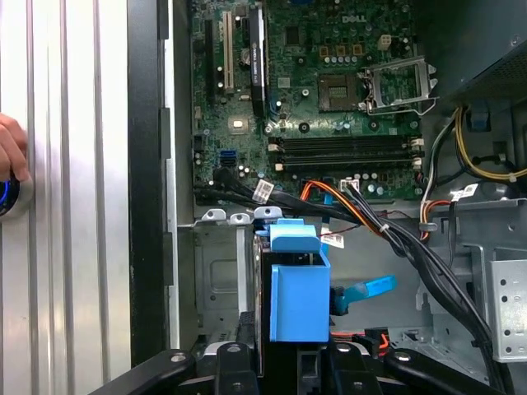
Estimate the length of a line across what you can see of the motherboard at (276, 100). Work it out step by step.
True span: about 23.7 cm
Endpoints: (193, 100), (422, 100)
Span in pixels = 422 - 193 = 229 px
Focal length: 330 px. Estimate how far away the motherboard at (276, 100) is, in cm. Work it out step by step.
Depth = focal length * true span / span in pixels = 330 * 23.7 / 229 = 34.2 cm
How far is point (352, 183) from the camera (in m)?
0.32
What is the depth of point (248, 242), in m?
0.21
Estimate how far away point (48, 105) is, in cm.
37.9
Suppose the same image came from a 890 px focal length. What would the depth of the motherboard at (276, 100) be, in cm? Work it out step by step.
Depth = focal length * true span / span in pixels = 890 * 23.7 / 229 = 92.1 cm
